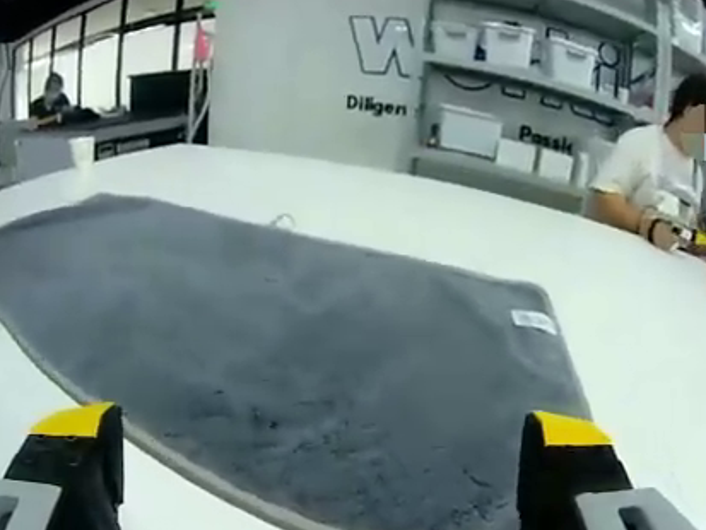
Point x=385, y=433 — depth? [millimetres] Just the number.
208
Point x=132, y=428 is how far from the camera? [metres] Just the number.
0.175
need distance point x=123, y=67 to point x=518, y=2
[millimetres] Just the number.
4379
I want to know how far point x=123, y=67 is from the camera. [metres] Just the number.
3.380
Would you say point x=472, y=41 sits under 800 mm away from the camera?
No.
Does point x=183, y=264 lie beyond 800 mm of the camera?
No.
